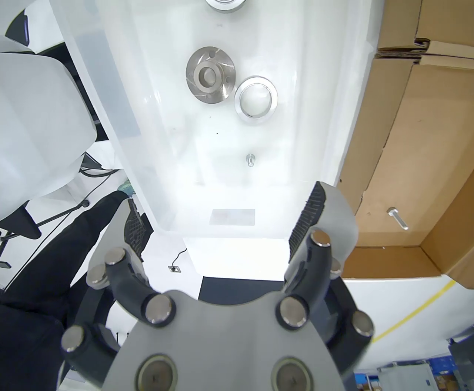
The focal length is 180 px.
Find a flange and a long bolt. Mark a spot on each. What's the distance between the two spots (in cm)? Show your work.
Flange: pixel (211, 74), depth ≈ 18.8 cm
Long bolt: pixel (397, 218), depth ≈ 26.7 cm
Gap across the image ≈ 33.3 cm
Depth gap = 26.7 − 18.8 = 7.9 cm
Distance = √(gap across the image² + depth gap²) = √(33.3² + 7.9²) = 34.2 cm
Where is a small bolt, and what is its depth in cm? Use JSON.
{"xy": [251, 160], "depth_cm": 25.0}
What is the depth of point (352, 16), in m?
0.156
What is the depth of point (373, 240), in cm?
32.6
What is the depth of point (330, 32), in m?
0.167
